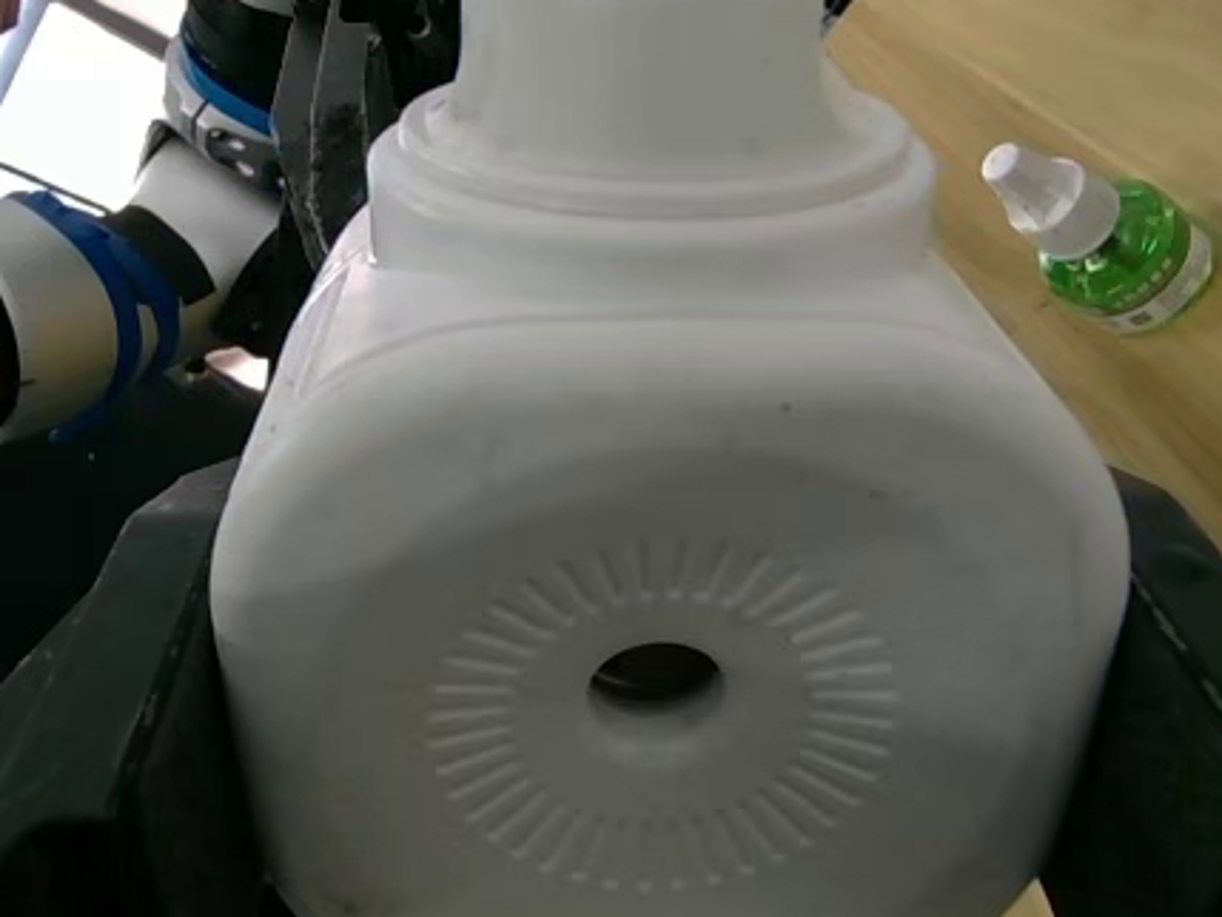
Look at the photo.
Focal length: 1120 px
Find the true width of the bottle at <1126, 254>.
From the image, the width of the bottle at <1126, 254> is estimated at 4.0 centimetres.
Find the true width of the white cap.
From the image, the width of the white cap is estimated at 2.6 centimetres.
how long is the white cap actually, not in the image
The estimated length of the white cap is 4.7 centimetres.
